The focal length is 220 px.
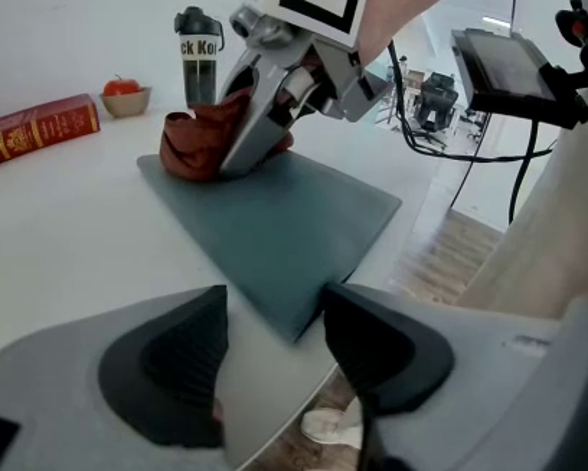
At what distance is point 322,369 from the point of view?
0.337ft

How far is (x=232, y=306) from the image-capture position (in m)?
0.118

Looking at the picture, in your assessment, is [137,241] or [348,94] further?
[348,94]

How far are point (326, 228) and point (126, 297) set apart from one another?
13.9cm

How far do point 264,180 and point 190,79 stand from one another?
0.356m

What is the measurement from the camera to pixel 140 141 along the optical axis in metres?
0.245

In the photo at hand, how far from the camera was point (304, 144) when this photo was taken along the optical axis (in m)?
0.292

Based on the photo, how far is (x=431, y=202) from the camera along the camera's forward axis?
76.72 inches

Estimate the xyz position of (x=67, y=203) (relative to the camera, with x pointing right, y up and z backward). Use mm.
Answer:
(-208, 17, -139)

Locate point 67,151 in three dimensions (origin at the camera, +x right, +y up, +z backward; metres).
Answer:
(-0.324, 0.101, -0.198)

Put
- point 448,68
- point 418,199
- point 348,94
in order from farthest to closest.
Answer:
point 448,68 → point 418,199 → point 348,94

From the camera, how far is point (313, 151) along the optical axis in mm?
276

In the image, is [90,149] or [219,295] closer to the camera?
[219,295]

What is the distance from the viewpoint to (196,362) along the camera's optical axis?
0.082 m

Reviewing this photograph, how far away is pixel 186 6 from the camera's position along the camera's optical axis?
12.15 inches

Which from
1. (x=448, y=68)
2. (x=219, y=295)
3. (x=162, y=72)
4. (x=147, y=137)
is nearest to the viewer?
(x=219, y=295)

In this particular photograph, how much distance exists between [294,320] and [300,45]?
15.9 centimetres

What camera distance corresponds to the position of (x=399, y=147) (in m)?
0.343

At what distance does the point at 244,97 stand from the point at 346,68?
0.080m

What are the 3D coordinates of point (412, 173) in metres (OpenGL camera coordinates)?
(0.163, 0.077, -0.272)

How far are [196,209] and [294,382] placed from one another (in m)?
0.130

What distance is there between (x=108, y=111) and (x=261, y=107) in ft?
1.358
